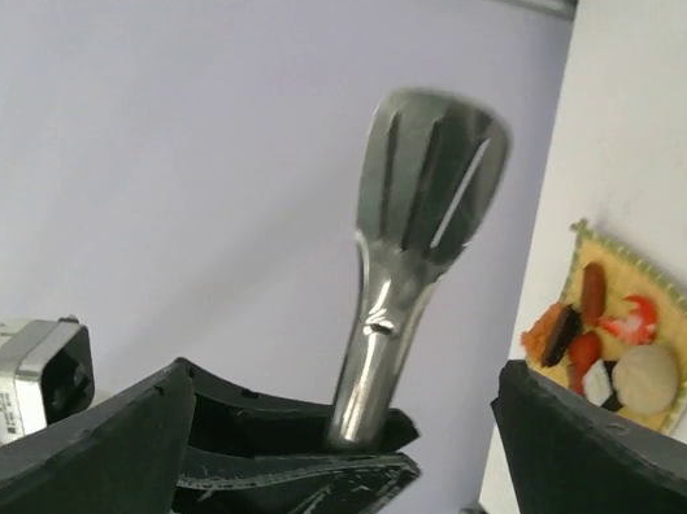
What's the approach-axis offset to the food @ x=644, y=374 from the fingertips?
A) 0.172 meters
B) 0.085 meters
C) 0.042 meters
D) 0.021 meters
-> A
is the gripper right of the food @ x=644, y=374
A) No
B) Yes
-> A
